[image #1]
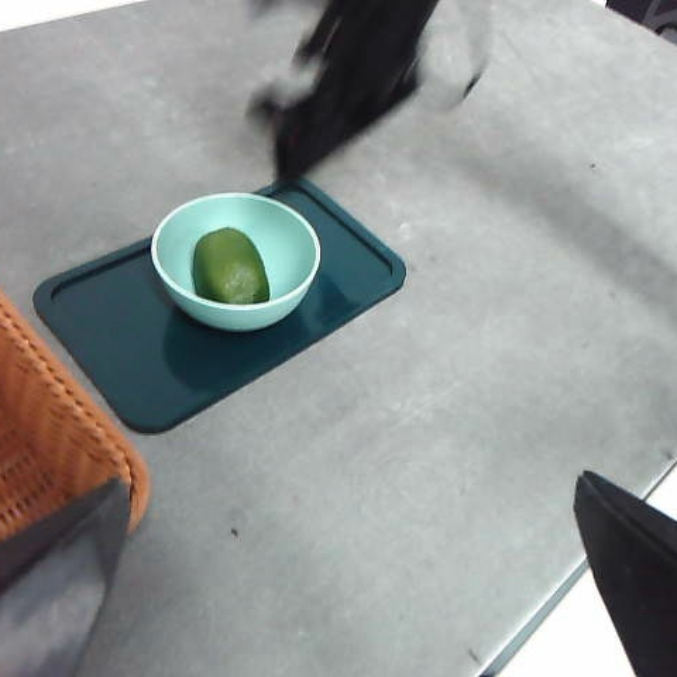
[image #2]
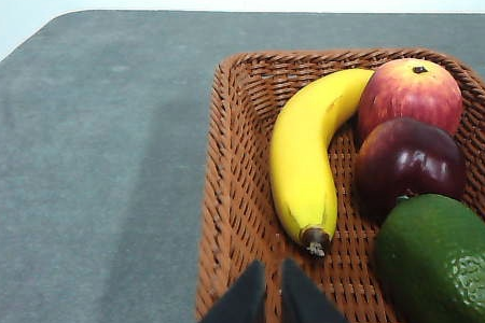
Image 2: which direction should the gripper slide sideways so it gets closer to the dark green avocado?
right
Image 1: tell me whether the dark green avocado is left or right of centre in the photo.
left
